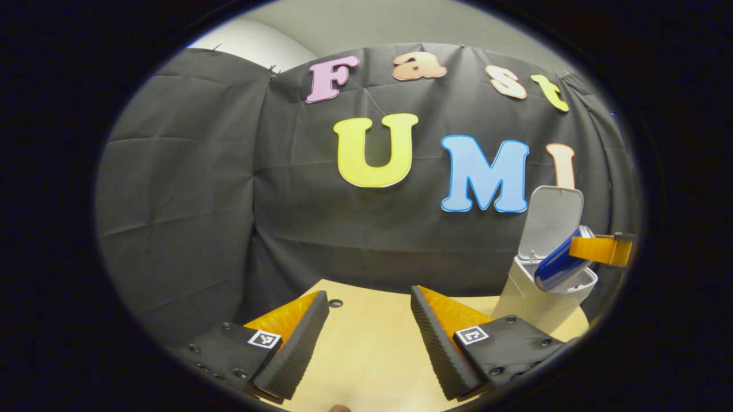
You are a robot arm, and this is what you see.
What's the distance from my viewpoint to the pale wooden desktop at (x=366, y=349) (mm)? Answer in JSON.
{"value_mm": 381}
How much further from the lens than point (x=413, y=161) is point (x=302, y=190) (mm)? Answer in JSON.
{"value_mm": 144}
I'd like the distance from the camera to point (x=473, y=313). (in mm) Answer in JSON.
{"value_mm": 85}
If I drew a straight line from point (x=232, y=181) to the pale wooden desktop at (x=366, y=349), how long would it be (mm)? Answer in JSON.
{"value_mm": 1017}
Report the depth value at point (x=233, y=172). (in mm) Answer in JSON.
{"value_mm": 774}
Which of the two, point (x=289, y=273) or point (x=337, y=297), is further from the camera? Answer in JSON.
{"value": "point (x=289, y=273)"}
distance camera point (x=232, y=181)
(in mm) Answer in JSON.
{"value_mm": 777}
